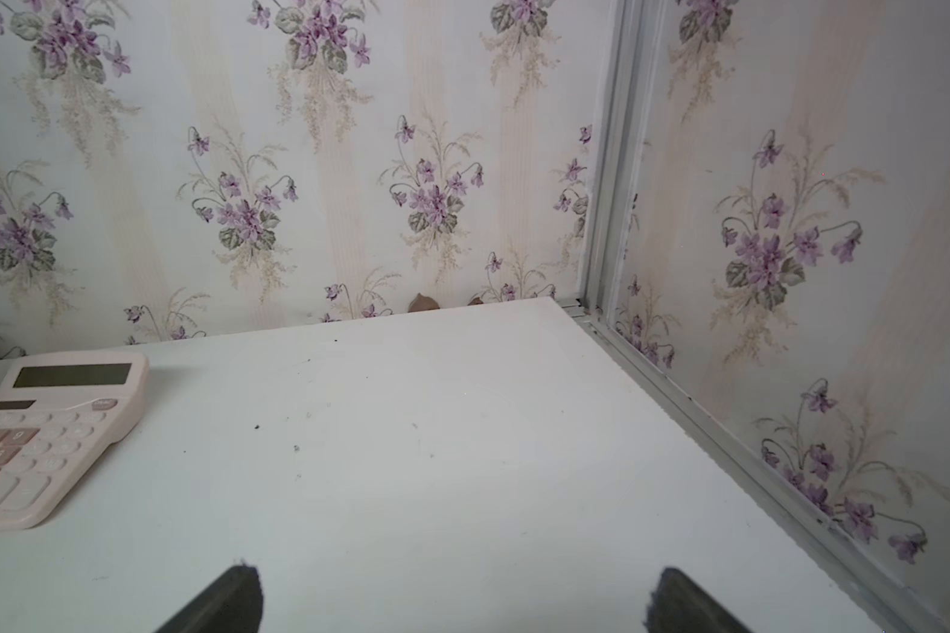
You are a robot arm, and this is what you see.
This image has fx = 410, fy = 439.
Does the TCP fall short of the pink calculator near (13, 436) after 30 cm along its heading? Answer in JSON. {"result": false}
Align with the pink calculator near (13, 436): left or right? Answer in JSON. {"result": "left"}
